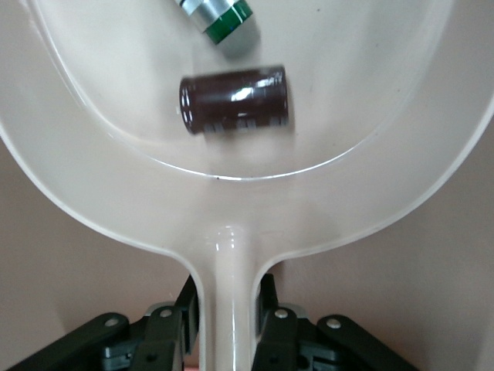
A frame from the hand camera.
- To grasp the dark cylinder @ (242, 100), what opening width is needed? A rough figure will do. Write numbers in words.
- three centimetres
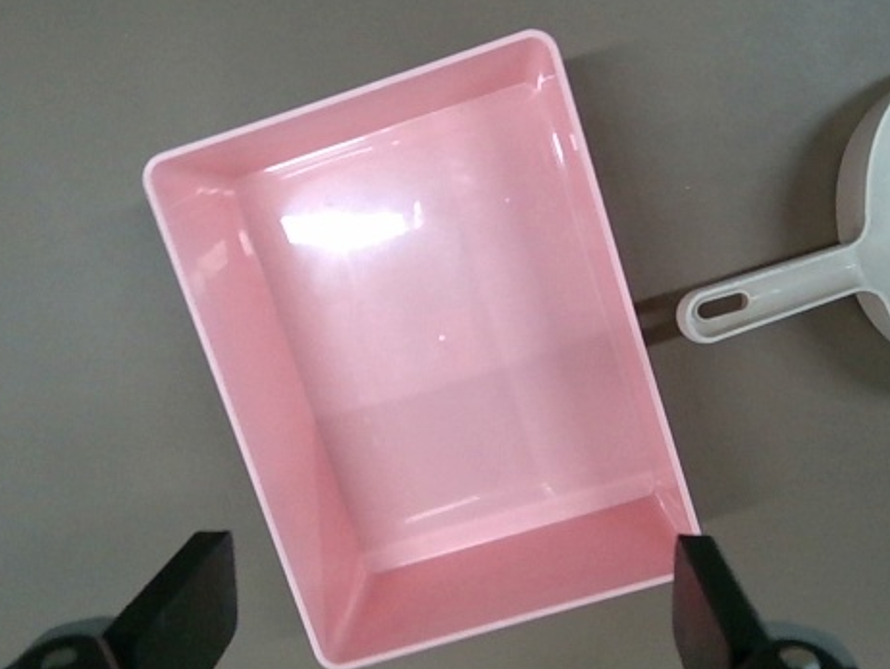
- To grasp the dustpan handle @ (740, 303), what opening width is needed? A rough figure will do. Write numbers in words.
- three centimetres
